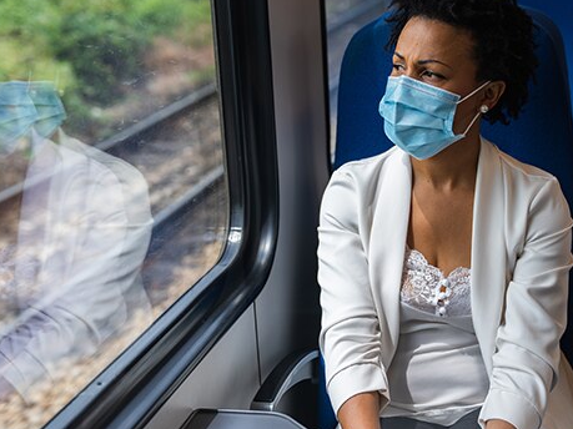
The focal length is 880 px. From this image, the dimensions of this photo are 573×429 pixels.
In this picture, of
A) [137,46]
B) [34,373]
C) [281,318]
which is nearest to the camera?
[34,373]

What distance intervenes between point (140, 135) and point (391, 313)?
64cm

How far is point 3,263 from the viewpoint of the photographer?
1.45 meters

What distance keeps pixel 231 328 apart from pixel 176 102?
510 millimetres

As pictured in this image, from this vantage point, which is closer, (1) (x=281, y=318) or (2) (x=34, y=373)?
(2) (x=34, y=373)

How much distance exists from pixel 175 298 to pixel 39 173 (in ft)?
1.44

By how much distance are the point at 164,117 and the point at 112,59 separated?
230mm

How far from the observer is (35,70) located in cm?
146

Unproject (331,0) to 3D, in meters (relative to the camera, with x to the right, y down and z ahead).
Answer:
(0.12, -0.59, 2.43)

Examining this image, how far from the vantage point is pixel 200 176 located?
2023 millimetres

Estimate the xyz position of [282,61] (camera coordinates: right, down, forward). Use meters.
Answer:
(-0.01, -0.37, 2.13)

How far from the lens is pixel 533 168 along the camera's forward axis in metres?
1.62

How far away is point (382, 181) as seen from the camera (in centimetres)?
164

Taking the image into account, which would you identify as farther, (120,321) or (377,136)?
(377,136)

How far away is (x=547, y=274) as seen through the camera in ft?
4.99

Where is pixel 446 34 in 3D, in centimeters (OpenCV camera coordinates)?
(27, -31, 150)

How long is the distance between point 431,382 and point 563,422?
26 cm

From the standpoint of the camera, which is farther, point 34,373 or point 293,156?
point 293,156

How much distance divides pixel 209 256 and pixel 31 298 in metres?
0.60

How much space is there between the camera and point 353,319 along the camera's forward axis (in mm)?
1567

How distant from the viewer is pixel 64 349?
5.05 ft

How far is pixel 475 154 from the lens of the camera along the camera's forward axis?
1615 millimetres

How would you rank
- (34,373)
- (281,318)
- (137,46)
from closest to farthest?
(34,373), (137,46), (281,318)
